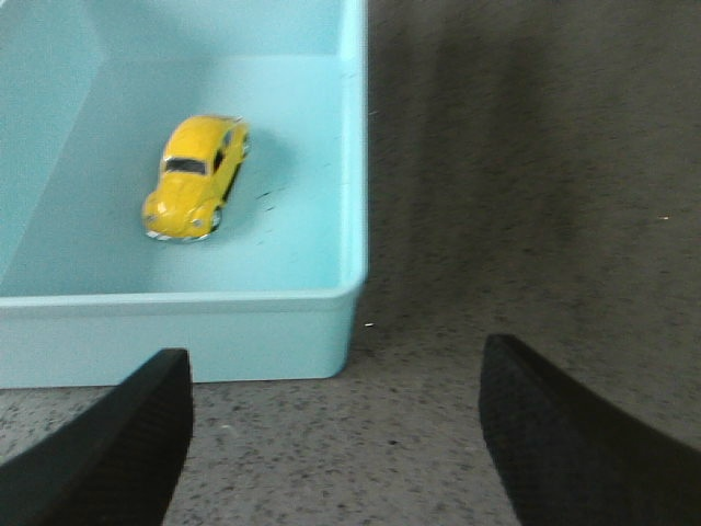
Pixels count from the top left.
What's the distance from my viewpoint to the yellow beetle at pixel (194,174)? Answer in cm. about 34.7 centimeters
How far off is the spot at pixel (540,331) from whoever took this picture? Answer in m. about 0.319 meters
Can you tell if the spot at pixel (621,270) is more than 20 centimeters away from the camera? yes
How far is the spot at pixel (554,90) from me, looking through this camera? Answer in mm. about 454 millimeters
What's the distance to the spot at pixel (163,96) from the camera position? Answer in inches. about 17.8 inches
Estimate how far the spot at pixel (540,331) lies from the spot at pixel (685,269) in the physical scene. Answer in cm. about 10.8 centimeters
